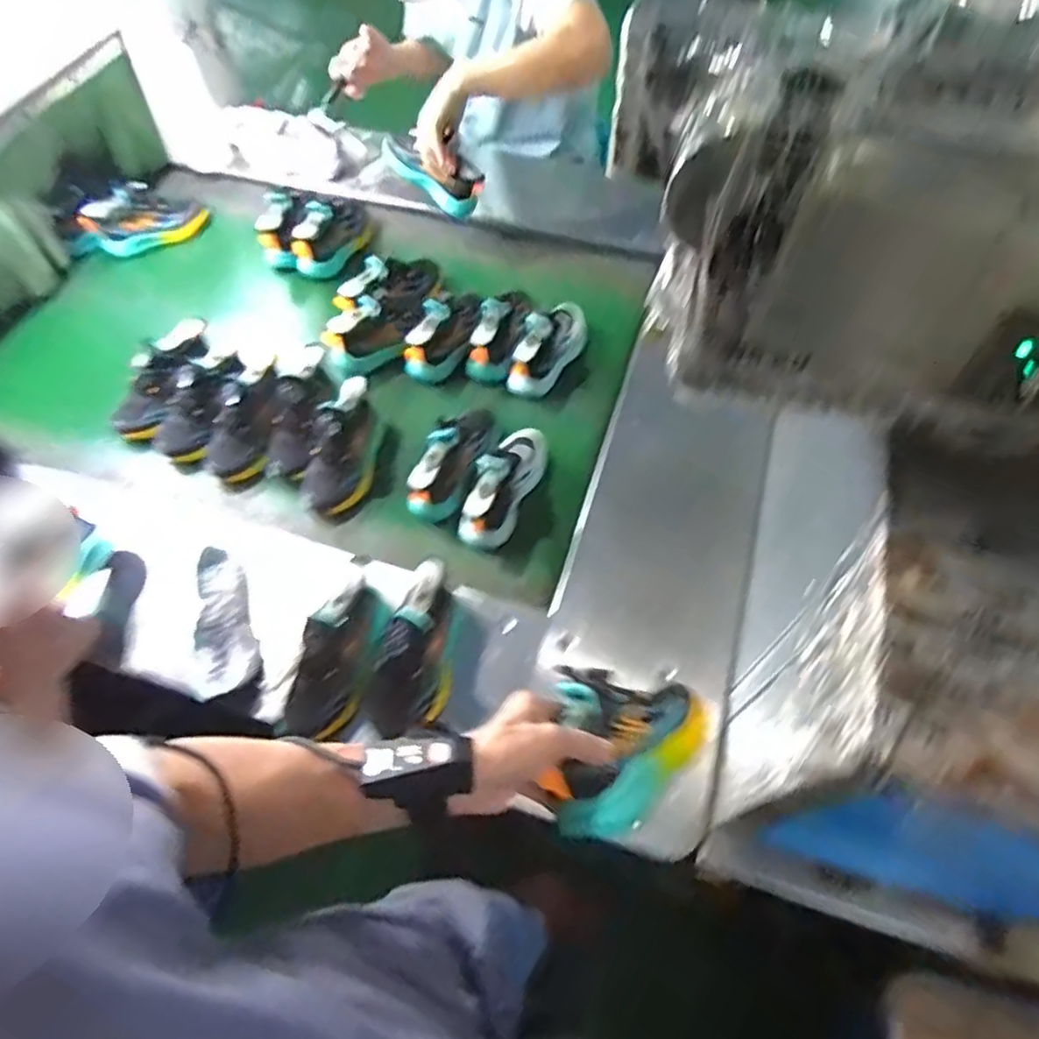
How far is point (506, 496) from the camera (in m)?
0.91
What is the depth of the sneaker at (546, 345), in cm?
109.6
